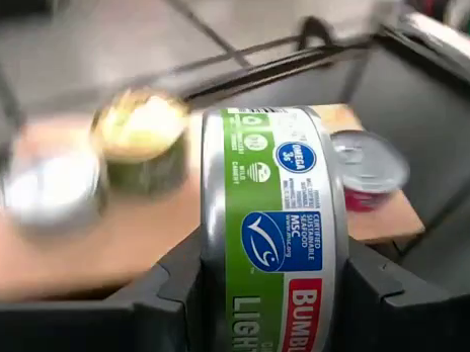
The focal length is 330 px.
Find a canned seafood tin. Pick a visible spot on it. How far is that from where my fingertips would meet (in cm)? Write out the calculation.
Where the fingertips would meet: at (264, 238), depth ≈ 11.0 cm
Canned seafood tin: at (276, 242), depth ≈ 7.5 cm
Ahead = object depth - fingertip depth = 7.5 - 11.0 = -3.5 cm
Right of the fingertips ≈ 0.0 cm
Down from the fingertips ≈ -0.5 cm
Distance = sqrt(ahead^2 + right^2 + down^2) = sqrt((-3.5)^2 + 0.0^2 + (-0.5)^2) = 3.5 cm
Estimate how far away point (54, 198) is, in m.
0.306
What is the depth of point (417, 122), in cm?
49.1
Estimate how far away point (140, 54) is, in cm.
219.7
